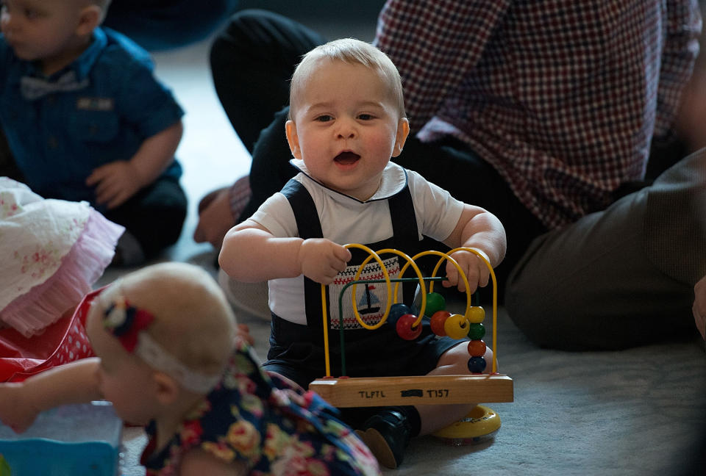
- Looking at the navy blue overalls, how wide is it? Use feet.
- ~0.8 ft
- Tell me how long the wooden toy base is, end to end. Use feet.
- ~0.7 ft
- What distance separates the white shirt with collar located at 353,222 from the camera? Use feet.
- ~4.9 ft
